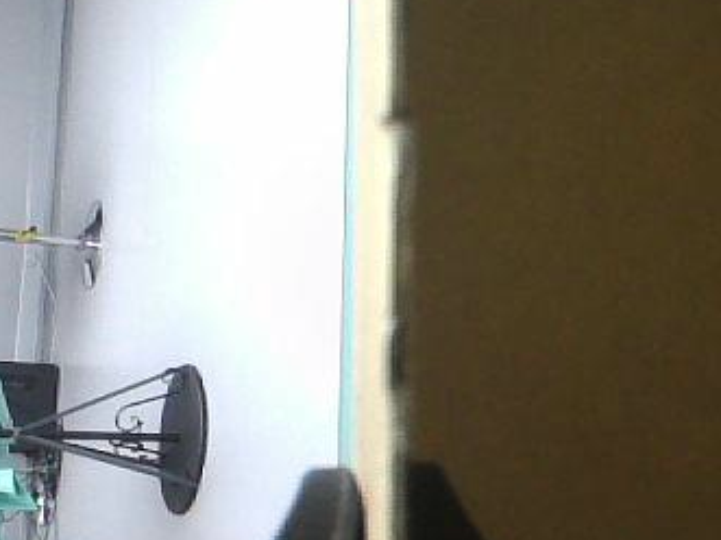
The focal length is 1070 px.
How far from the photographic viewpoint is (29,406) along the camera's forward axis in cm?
398.4

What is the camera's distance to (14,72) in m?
4.330

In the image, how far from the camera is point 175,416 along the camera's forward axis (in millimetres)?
3183

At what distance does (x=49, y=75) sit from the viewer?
4397 millimetres
